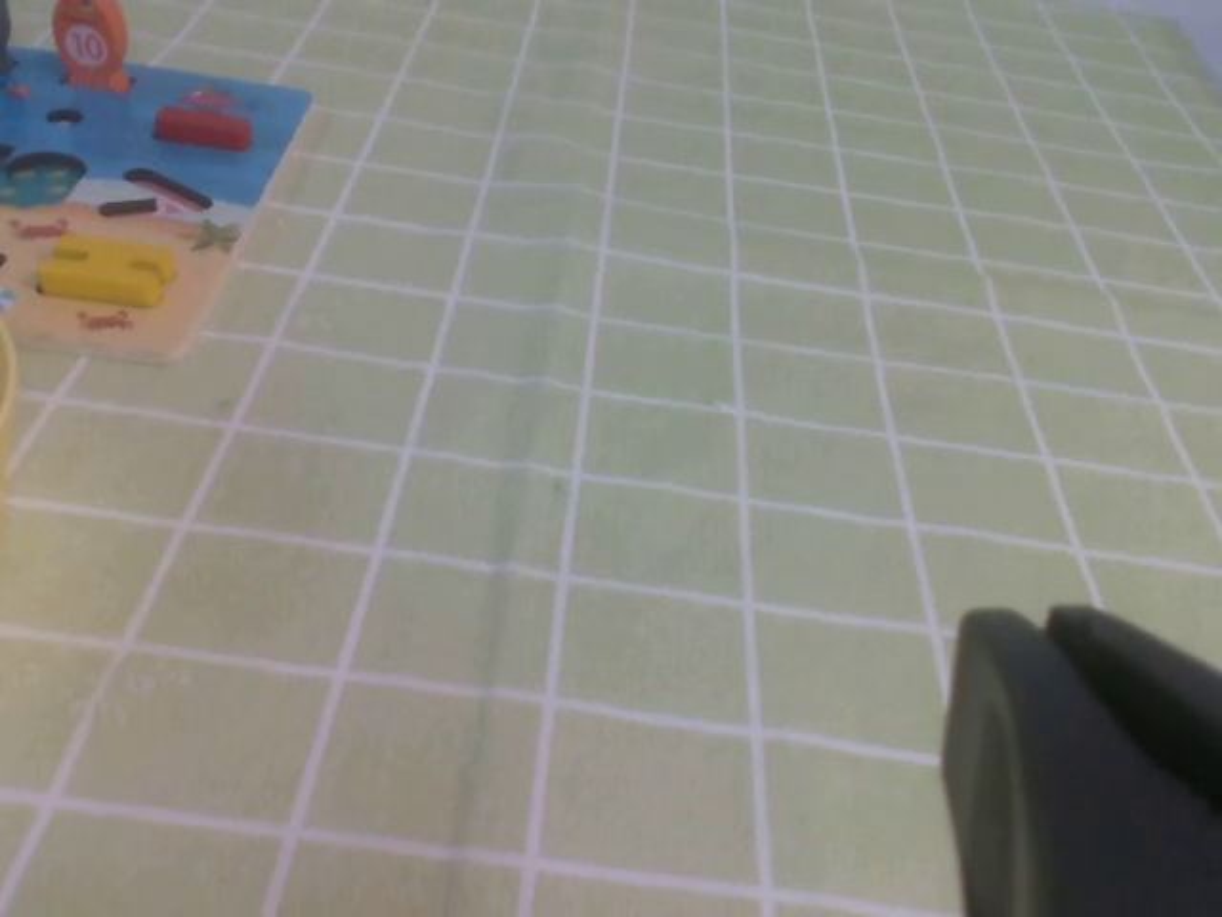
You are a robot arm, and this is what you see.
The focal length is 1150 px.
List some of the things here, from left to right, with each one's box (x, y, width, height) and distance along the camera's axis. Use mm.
1. colorful wooden puzzle board: [0, 48, 311, 313], 407 mm
2. yellow puzzle piece: [38, 235, 140, 73], 348 mm
3. orange number puzzle piece: [53, 0, 79, 94], 433 mm
4. red puzzle piece: [155, 105, 97, 46], 422 mm

